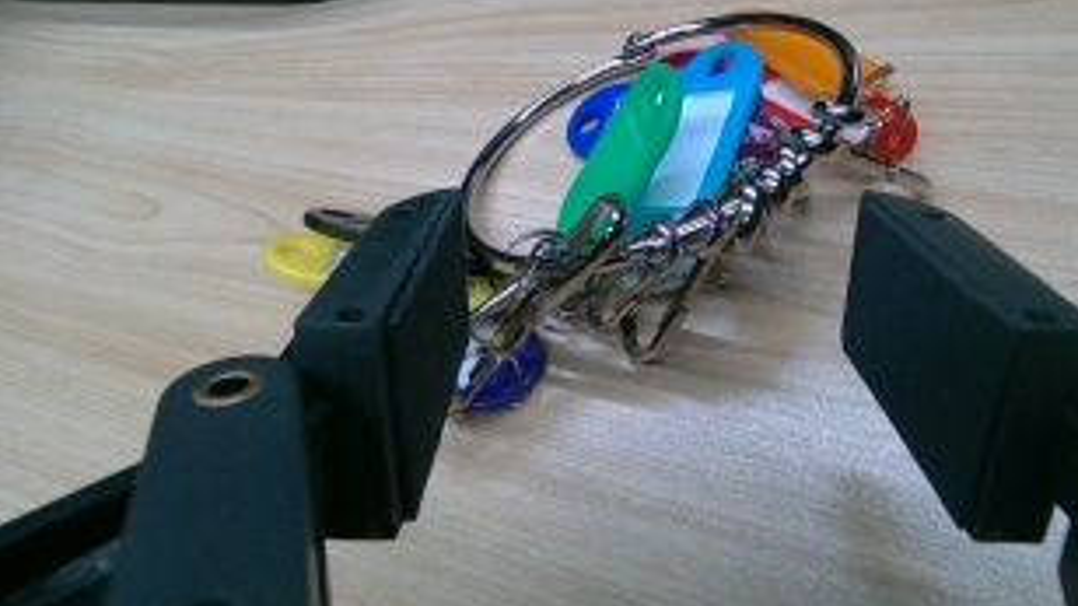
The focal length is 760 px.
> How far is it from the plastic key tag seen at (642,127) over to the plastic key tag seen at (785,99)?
about 4.8 cm
